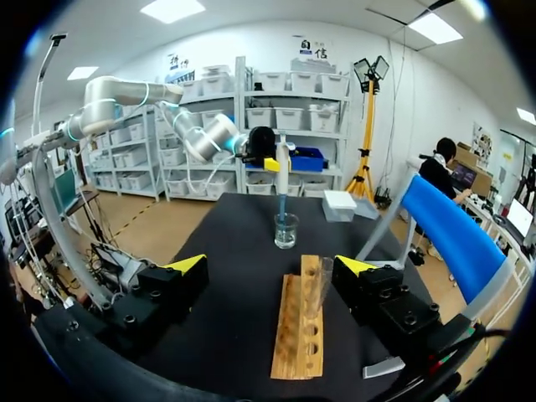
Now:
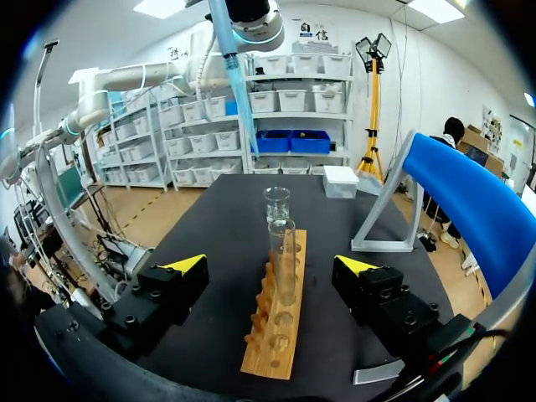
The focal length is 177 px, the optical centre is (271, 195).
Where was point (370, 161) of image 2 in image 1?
[361, 179]
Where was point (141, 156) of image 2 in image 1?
[135, 163]
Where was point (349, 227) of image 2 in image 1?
[347, 248]
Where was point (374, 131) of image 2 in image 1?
[367, 151]
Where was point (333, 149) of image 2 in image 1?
[326, 167]
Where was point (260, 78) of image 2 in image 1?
[259, 94]
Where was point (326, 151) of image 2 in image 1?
[319, 169]
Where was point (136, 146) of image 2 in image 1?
[130, 153]
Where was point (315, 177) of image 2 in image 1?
[314, 199]
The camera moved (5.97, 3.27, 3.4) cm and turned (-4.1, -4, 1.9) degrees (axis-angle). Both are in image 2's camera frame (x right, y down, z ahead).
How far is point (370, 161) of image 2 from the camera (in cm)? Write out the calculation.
Same point in image 1: (361, 179)
Lens distortion: too large to triangulate
Depth ~ 153.8 cm
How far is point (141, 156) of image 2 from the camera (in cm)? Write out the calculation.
Same point in image 1: (135, 163)
Lens distortion: too large to triangulate
Depth ~ 229.0 cm
